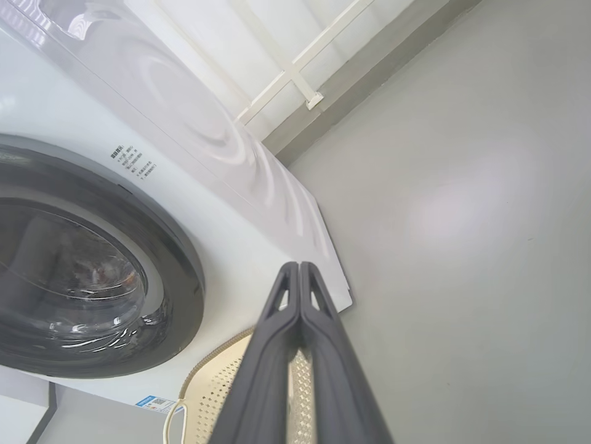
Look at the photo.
For the spot at pixel (0, 110) versus the spot at pixel (26, 322), the deeper object is the spot at pixel (26, 322).
In the depth comparison of the spot at pixel (301, 32) and the spot at pixel (456, 178), the closer one is the spot at pixel (456, 178).
The distance between the lens and the spot at pixel (409, 413) is 0.437 m.
The z-distance from the camera to the spot at pixel (327, 63) is 1.315 m.
The camera depth at the spot at pixel (235, 179) is 0.515 m.
Taking depth into account, the spot at pixel (409, 413) and the spot at pixel (301, 32) are 1.288 m apart.
